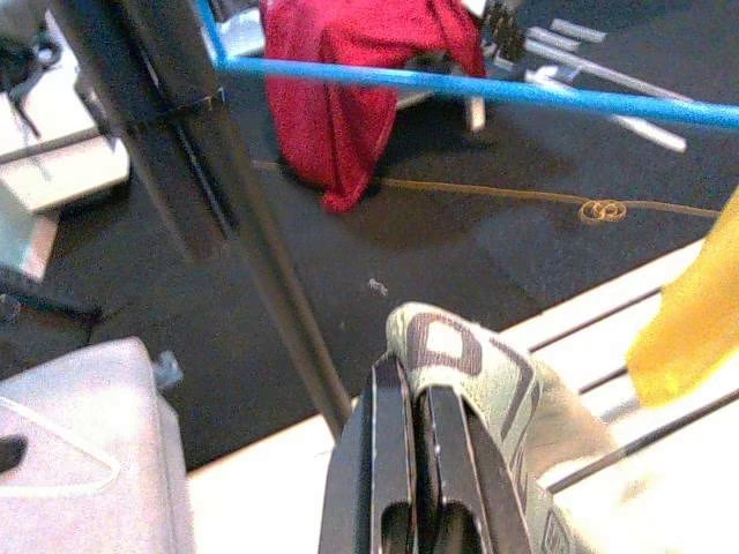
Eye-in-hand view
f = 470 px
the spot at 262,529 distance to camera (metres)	0.831
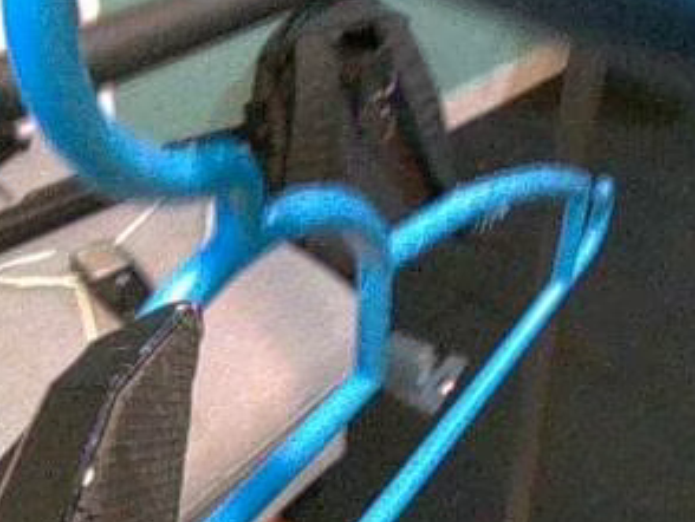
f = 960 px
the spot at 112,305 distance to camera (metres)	0.862
